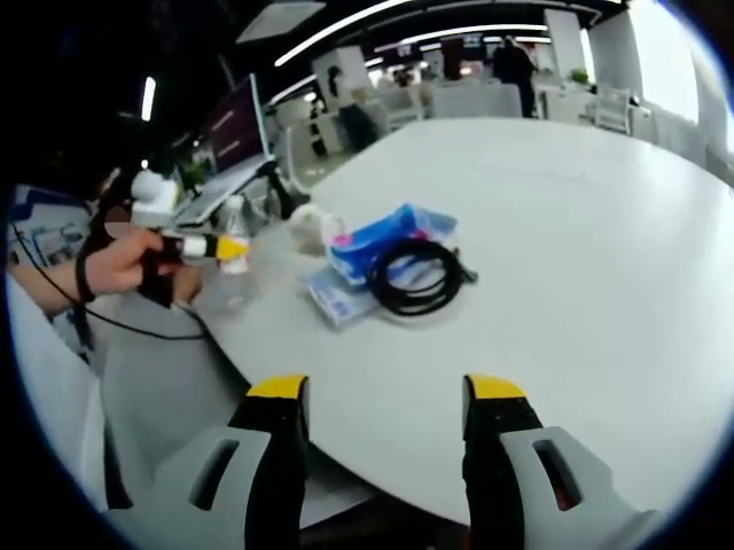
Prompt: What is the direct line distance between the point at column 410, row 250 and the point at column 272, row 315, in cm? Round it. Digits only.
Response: 21

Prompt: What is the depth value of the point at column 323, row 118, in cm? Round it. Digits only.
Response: 351

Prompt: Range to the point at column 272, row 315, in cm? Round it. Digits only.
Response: 32

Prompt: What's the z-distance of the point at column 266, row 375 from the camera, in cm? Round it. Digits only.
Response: 25

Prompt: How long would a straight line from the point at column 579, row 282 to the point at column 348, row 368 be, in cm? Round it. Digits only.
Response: 28

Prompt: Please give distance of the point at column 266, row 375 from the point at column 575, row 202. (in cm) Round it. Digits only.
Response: 53

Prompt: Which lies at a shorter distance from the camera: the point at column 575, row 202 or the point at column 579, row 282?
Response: point at column 579, row 282

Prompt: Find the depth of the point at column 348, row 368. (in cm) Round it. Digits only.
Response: 23

